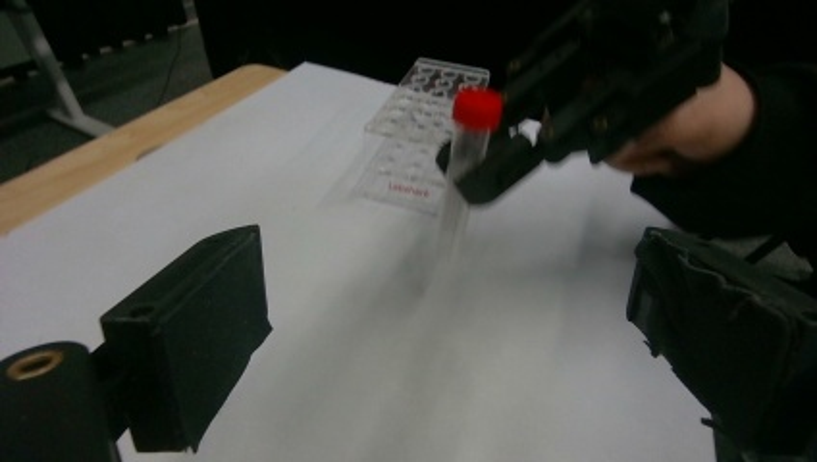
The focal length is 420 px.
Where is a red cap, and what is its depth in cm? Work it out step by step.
Location: (478, 101)
Endpoints: (453, 105), (501, 111)
Size in the image = sqrt((501 - 453)^2 + (111 - 105)^2) = 48 px
Physical size ≈ 2.1 cm
Distance from the camera = focal length * physical size / size in the image = 420 * 2.1 / 48 = 18.4 cm
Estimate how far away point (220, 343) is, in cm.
7.7
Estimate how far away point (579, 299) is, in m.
0.312
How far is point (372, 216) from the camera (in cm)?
36.6
